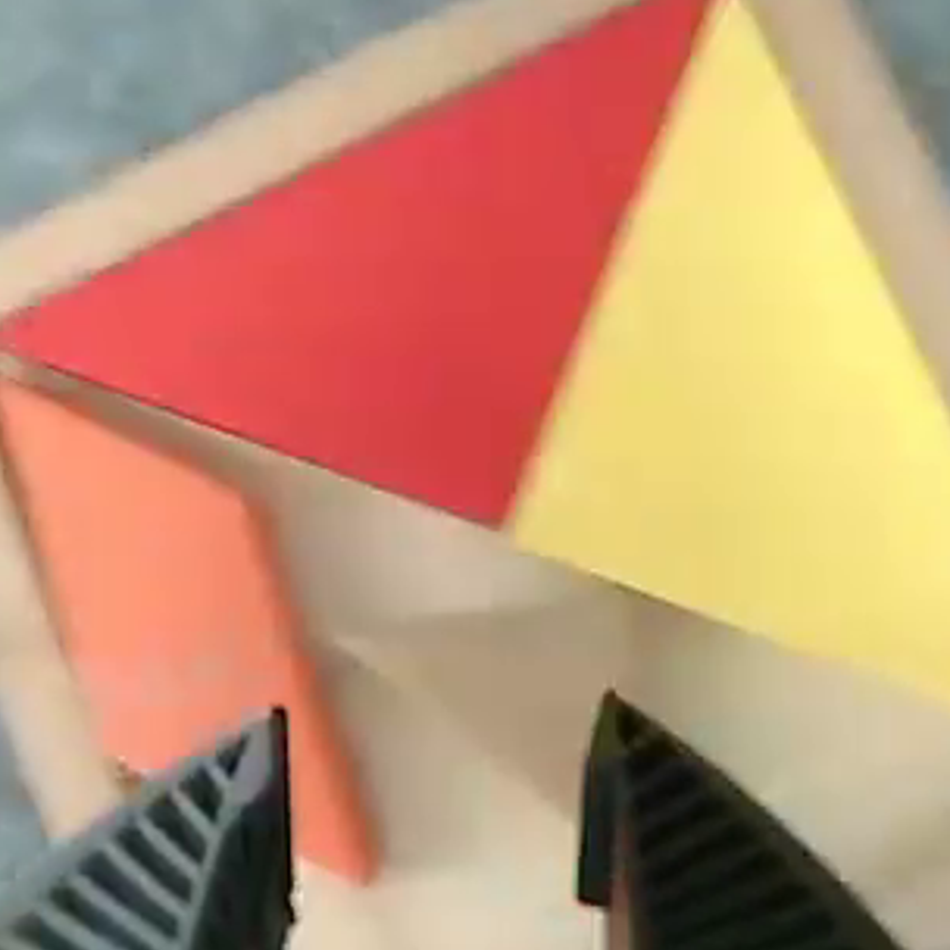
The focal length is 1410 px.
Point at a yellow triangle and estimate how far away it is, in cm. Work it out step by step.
Location: (757, 460)
Opposite edges: (559, 556), (927, 371)
Apparent span = sqrt((927 - 559)**2 + (556 - 371)**2) = 412 px
True span ~ 4.6 cm
Depth = focal length * true span / apparent span = 1410 * 4.6 / 412 = 15.7 cm
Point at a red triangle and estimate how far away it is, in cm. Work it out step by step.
Location: (373, 320)
Opposite edges: (353, 147), (518, 473)
Apparent span = sqrt((518 - 353)**2 + (473 - 147)**2) = 365 px
True span ~ 4.4 cm
Depth = focal length * true span / apparent span = 1410 * 4.4 / 365 = 17.0 cm
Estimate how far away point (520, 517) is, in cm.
16.2
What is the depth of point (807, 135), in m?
0.161
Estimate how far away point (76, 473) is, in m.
0.173
